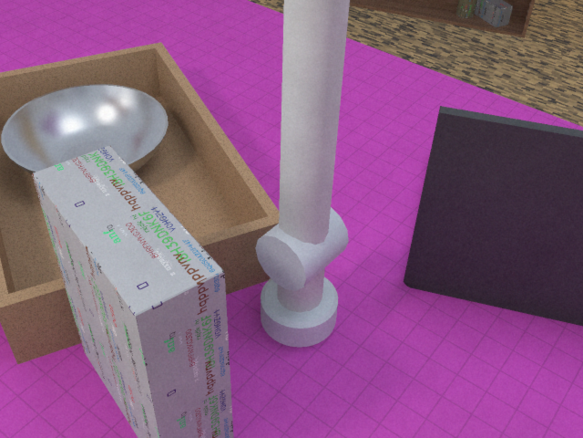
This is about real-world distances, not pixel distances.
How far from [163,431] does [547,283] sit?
36.6cm

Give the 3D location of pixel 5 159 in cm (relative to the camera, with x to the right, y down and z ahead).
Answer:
(-34.3, -7.1, 80.1)

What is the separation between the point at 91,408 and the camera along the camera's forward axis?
1.837 feet

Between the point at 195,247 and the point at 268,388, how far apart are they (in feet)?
0.70

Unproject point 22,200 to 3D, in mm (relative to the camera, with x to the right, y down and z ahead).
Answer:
(-301, -21, 747)

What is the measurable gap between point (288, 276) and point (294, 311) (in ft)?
0.18

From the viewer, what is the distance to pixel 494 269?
24.21 inches

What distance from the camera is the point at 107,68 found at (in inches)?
33.62

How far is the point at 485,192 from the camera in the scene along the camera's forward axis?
1.807 ft

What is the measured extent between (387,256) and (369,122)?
24.9 cm

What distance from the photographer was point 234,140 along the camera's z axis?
2.784ft

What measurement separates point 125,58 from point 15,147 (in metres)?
0.19

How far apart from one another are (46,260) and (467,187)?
42.1cm

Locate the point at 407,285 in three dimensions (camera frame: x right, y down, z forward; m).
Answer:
(0.117, 0.066, 0.668)

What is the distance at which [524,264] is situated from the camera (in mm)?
599

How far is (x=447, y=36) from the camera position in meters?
2.42

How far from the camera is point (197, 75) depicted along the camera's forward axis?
96.3 cm

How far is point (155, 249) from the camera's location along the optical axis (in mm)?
412
